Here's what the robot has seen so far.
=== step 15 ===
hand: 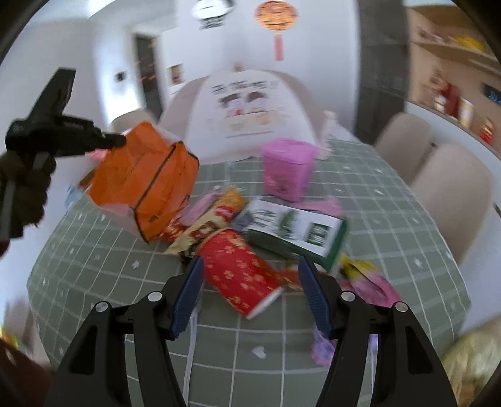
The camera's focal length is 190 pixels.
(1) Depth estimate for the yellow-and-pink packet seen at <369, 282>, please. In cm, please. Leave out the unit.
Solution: 16.8
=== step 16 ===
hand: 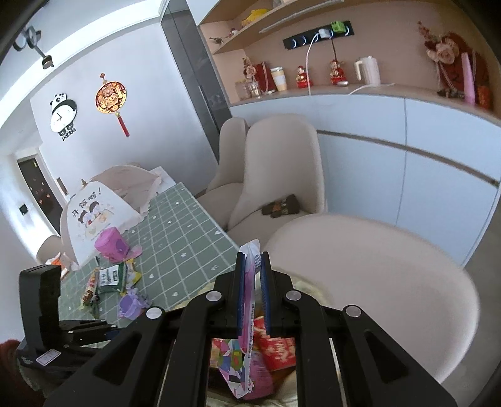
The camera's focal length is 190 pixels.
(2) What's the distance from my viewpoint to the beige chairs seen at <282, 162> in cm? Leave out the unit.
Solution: 88.7
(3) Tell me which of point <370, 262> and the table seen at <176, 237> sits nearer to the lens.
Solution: point <370, 262>
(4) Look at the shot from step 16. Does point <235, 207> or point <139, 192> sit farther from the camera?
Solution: point <235, 207>
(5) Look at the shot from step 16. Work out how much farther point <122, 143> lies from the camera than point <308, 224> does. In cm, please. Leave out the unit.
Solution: 146.8
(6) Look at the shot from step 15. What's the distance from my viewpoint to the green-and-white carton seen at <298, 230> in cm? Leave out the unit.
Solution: 23.6
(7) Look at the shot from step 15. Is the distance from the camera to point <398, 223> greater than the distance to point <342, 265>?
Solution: yes
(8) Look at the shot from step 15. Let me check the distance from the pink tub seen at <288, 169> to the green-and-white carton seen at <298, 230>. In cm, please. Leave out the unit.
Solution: 10.6
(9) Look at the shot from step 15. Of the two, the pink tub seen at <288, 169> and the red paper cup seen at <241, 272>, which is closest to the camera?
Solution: red paper cup
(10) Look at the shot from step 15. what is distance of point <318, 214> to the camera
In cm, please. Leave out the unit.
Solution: 23.1
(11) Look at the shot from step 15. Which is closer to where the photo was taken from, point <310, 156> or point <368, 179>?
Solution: point <310, 156>
